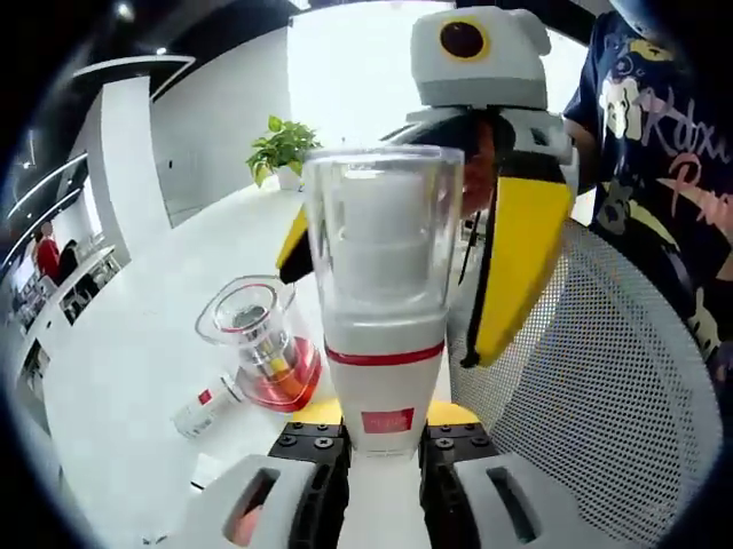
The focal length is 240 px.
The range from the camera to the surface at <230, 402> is 7.7 inches.
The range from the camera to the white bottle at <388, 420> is 2.7 inches.
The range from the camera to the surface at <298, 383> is 3.8 inches.
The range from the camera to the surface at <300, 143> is 35.5 inches.
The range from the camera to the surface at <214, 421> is 7.2 inches.
